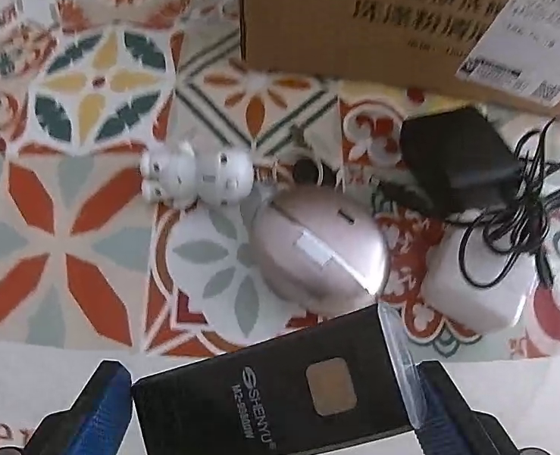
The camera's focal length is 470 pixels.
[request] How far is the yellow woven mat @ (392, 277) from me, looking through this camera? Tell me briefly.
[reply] I don't see a yellow woven mat.
[request] Point to the white figurine keychain.
[reply] (199, 176)
[request] 0.11 m — is the white box @ (486, 308) closer than that to the camera? Yes or no?
[reply] No
[request] Where in the image do you see a black SHENYU flashlight, and how far from the camera (in meters)?
[reply] (275, 411), 0.094 m
[request] What's the distance between the point at (154, 259) and the point at (107, 119)? Use a full sentence.
[reply] Measured point to point, the point at (154, 259) and the point at (107, 119) are 0.087 m apart.
